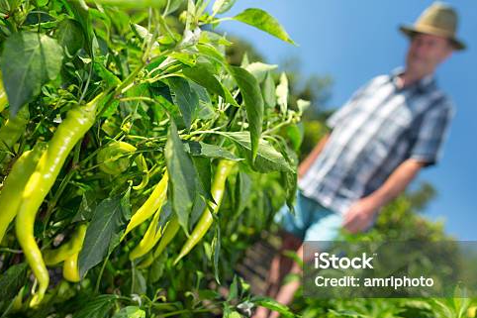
Tell me how far into the scene the green leaf at (180, 177) sits, measured from the camera.

Maybe 28.2 inches.

